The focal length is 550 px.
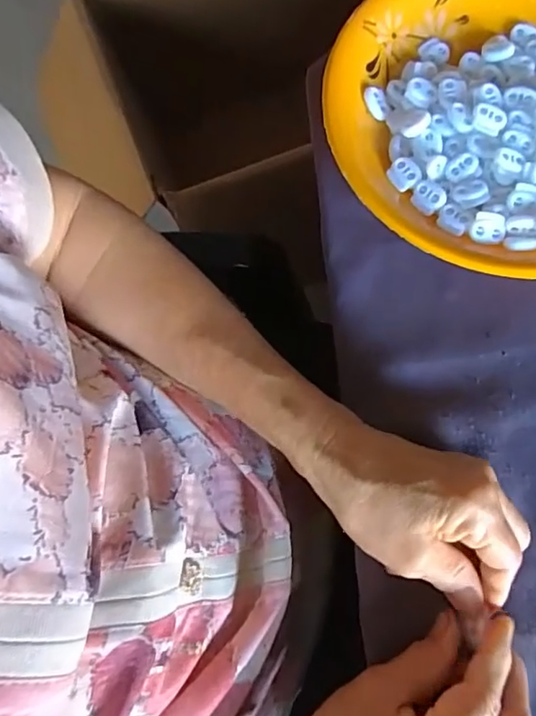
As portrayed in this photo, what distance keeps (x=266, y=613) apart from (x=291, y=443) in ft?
0.272

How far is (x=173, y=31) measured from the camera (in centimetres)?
89.6

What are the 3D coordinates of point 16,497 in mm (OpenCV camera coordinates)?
(-77, 45, 200)

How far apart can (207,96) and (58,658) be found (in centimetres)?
94.9

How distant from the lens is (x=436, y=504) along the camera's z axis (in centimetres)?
24.4

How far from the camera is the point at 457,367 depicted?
0.319 metres

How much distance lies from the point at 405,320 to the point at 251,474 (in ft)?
0.429

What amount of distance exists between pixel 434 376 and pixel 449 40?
0.246 metres

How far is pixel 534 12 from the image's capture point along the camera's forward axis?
1.168 ft

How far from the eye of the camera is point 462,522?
242 mm

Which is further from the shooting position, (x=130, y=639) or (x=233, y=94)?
(x=233, y=94)

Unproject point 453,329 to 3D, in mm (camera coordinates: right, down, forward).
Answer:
(119, -19, 328)

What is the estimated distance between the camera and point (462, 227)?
31.4cm

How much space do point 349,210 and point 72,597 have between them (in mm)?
266

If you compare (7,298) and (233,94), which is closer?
(7,298)

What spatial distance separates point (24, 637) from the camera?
0.633 feet

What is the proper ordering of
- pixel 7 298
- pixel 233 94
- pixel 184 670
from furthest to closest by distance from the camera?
1. pixel 233 94
2. pixel 184 670
3. pixel 7 298

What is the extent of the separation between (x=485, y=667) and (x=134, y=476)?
182 mm

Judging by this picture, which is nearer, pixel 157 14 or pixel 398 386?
pixel 398 386

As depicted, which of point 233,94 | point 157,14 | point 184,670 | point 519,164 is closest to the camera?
point 184,670

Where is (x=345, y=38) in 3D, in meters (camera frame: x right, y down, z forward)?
(0.055, -0.210, 0.354)

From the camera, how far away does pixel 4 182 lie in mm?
282

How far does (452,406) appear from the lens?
311mm
